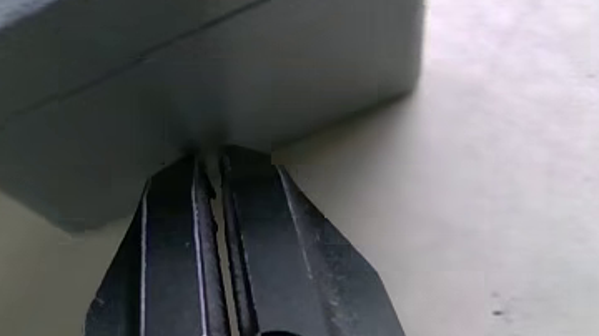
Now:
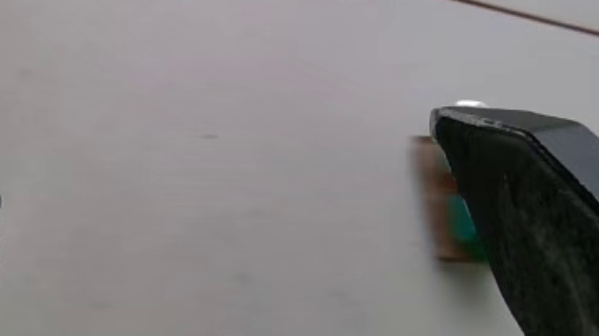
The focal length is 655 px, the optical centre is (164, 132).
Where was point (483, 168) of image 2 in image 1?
on the gripper
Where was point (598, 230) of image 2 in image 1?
on the gripper
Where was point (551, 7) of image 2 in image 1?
out of view
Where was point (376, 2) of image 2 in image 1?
out of view
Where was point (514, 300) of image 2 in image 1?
on the gripper
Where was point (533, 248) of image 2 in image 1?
on the gripper
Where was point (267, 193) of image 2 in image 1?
out of view
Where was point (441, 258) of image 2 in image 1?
out of view
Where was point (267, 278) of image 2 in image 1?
out of view
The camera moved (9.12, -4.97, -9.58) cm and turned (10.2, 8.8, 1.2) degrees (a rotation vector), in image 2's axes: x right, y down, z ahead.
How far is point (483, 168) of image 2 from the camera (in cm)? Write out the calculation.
In image 1: it moves with the camera, so can't triangulate
Depth by eye ≈ 8.8 cm
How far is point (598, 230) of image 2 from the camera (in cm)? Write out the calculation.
In image 1: it moves with the camera, so can't triangulate
Depth by eye ≈ 6.3 cm
